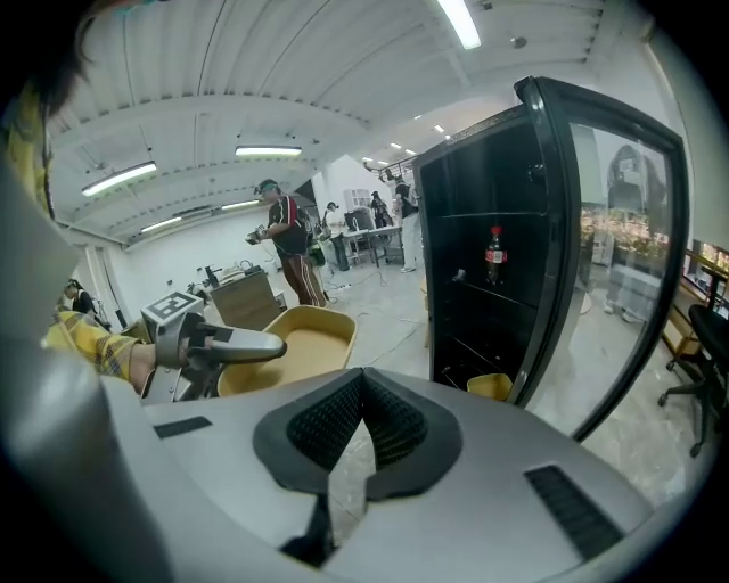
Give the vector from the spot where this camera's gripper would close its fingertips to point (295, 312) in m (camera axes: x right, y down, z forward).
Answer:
(-0.091, -0.020, 0.128)

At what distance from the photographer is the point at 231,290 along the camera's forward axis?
3.529ft

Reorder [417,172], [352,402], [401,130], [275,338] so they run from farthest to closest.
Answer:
[401,130], [417,172], [275,338], [352,402]

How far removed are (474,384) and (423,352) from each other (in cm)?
60.7

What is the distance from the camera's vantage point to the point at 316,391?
0.240 ft

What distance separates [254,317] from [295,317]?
4.062 feet

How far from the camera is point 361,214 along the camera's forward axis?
3756 millimetres

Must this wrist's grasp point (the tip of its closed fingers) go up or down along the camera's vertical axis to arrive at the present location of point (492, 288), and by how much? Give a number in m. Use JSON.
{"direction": "up", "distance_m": 0.055}

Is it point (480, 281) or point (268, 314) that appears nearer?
point (480, 281)

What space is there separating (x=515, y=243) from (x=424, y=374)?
0.864 meters

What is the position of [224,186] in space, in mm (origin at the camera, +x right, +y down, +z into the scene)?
(-3459, -2562, 3198)

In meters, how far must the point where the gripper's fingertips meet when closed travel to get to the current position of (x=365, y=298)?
2.063

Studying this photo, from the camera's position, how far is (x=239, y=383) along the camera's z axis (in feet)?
0.506

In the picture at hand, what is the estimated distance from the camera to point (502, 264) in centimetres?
36.7

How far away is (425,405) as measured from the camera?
0.207 ft

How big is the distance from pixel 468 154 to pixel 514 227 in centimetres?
19.0

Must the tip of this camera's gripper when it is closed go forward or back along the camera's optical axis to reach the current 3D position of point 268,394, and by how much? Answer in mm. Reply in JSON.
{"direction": "back", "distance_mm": 42}

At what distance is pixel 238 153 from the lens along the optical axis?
1850 mm

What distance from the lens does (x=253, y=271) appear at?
1.223m

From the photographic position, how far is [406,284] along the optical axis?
93.12 inches

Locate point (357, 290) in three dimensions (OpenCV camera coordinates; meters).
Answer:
(-0.107, 0.025, 2.489)

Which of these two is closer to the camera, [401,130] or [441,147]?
[441,147]

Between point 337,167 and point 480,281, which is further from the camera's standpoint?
point 337,167

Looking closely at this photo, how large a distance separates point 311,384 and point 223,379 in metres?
0.140

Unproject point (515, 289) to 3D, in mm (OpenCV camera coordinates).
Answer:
(384, 1, 356)

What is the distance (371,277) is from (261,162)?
3.442m

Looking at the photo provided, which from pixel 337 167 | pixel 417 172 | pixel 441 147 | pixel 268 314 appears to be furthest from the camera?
pixel 337 167
